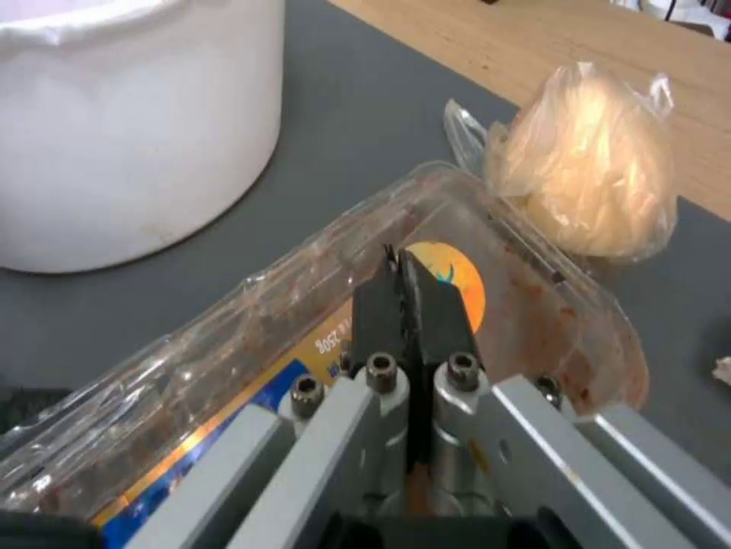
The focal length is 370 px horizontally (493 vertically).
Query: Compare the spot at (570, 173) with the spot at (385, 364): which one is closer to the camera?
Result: the spot at (385, 364)
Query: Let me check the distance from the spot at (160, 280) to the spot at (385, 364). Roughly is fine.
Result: 0.14 m
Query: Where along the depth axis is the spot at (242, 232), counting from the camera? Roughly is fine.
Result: 0.20 m
